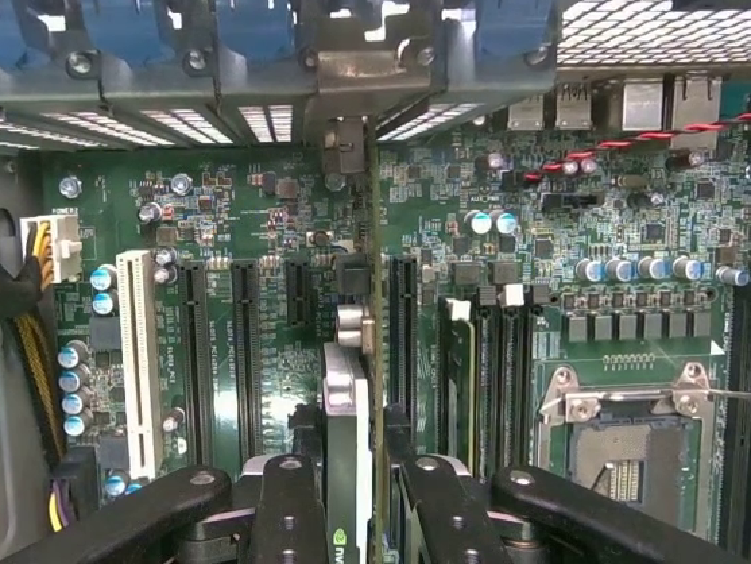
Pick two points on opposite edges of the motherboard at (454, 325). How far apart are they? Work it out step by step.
True size ≈ 27.6 cm
Endpoints: (56, 314), (729, 333)
Apparent size = sqrt((729 - 56)^2 + (333 - 314)^2) = 673 px
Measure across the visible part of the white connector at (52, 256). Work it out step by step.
True size ≈ 2.4 cm
Endpoints: (48, 214), (55, 283)
Apparent size = sqrt((55 - 48)^2 + (283 - 214)^2) = 69 px
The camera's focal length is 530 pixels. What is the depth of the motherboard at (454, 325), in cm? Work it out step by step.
Depth = focal length * true size / apparent size = 530 * 27.6 / 673 = 21.7 cm
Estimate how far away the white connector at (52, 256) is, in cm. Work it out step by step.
Depth = focal length * true size / apparent size = 530 * 2.4 / 69 = 18.4 cm
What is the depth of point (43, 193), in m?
0.205
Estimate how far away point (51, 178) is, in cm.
20.4
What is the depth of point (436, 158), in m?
0.208
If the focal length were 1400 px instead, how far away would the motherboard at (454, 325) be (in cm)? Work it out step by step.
Depth = focal length * true size / apparent size = 1400 * 27.6 / 673 = 57.4 cm
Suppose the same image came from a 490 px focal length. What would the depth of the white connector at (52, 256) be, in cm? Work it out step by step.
Depth = focal length * true size / apparent size = 490 * 2.4 / 69 = 17.0 cm
